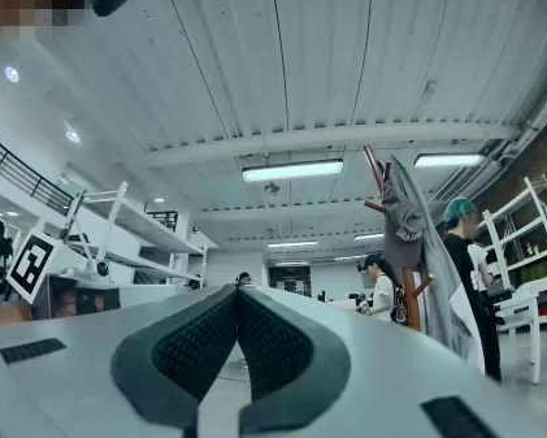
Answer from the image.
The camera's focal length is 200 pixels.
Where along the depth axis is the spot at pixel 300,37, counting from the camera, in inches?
I'd say 44.7 inches.
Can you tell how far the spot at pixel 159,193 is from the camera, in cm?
About 274.2 centimetres.
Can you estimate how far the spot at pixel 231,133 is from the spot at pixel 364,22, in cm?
approx 169.7 centimetres
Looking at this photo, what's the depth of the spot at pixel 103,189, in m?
I'd estimate 3.052 metres.
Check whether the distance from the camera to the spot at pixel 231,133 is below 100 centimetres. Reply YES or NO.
NO.
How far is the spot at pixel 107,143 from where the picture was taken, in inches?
68.9 inches from the camera.
